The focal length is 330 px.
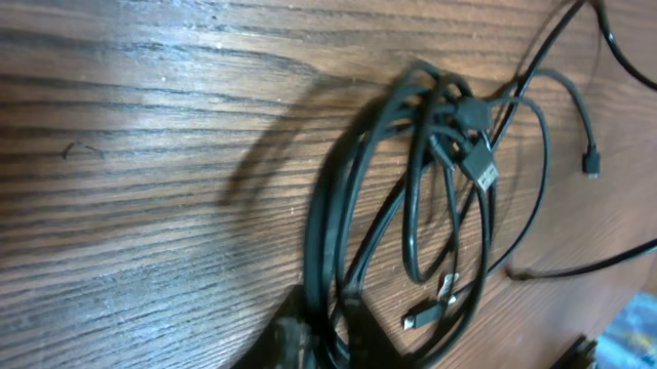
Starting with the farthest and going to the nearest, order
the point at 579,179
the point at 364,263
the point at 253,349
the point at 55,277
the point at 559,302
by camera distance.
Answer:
1. the point at 559,302
2. the point at 579,179
3. the point at 364,263
4. the point at 55,277
5. the point at 253,349

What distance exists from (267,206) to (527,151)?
206mm

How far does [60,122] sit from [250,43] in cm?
5.8

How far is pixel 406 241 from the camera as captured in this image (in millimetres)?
169

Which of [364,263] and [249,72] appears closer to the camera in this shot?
[249,72]

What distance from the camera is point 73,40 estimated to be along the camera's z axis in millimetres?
82

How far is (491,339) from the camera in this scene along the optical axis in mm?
294

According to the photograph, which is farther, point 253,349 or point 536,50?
point 536,50

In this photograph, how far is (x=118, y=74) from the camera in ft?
0.292

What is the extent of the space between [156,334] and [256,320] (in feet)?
0.123

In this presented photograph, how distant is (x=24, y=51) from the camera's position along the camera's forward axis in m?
0.078

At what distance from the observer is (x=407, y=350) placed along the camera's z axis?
21.3 centimetres

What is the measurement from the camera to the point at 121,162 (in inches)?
3.71

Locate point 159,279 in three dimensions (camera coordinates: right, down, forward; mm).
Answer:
(-56, 31, 109)

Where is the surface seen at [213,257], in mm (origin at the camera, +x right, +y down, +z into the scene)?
(-41, 26, 118)

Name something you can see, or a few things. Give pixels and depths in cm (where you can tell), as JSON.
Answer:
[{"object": "black plug", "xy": [482, 169], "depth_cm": 17.0}, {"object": "cables", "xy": [334, 246]}]

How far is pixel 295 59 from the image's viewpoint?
0.387 ft

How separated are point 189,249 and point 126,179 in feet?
0.101
